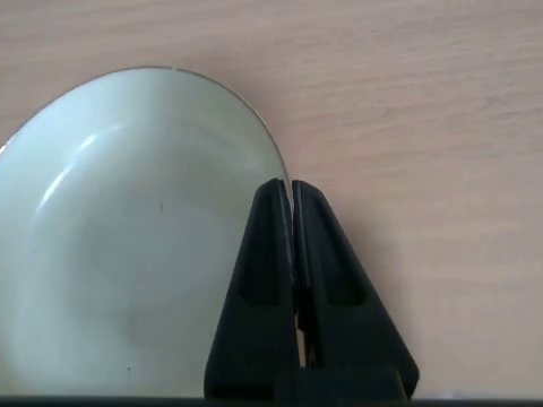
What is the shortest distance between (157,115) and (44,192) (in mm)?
67

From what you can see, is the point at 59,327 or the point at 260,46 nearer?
the point at 59,327

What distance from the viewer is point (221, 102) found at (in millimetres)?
155

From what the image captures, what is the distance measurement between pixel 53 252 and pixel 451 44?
0.241m

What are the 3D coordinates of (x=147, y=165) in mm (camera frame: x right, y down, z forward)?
(-59, -18, 173)

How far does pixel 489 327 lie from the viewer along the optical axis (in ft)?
0.479

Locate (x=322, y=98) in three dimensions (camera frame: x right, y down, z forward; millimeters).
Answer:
(30, -60, 214)

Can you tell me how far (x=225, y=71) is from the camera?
230 millimetres

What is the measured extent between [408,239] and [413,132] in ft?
0.197

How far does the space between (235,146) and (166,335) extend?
0.085 meters

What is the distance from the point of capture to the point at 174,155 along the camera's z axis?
0.170 m

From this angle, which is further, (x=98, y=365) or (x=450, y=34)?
(x=450, y=34)

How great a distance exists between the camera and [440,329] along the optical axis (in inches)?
5.85

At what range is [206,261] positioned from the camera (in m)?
0.158

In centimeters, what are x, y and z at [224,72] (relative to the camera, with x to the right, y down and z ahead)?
(-2.9, -8.1, 23.0)

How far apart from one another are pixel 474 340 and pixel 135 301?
14.0 centimetres

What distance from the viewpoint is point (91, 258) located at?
168 millimetres

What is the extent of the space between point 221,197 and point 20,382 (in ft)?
0.361

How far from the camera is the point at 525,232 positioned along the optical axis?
161mm

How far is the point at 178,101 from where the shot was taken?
0.165m

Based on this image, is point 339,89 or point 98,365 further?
point 339,89
